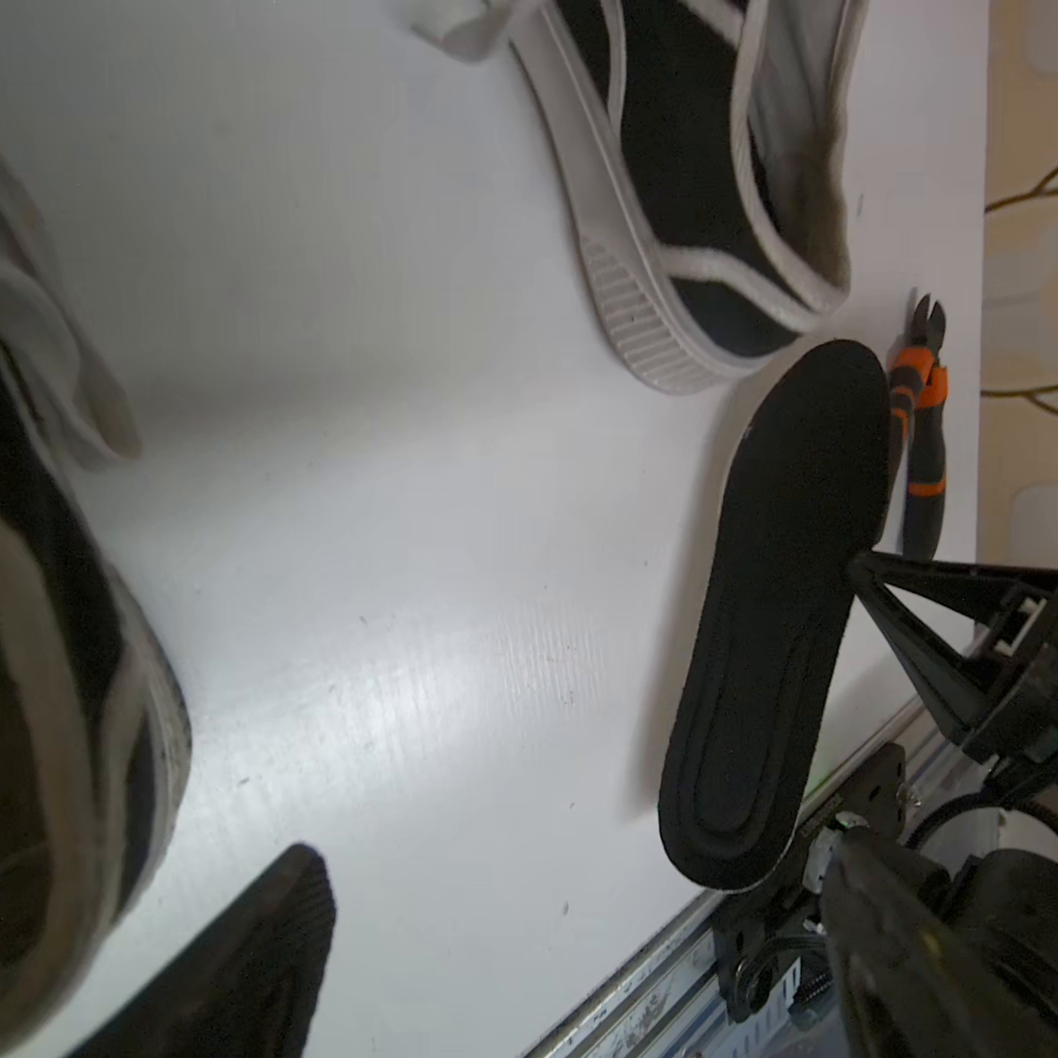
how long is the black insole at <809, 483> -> about 24.6 cm
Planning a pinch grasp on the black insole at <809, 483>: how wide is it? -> about 7.0 cm
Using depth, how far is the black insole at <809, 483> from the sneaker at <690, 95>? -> about 17.1 cm
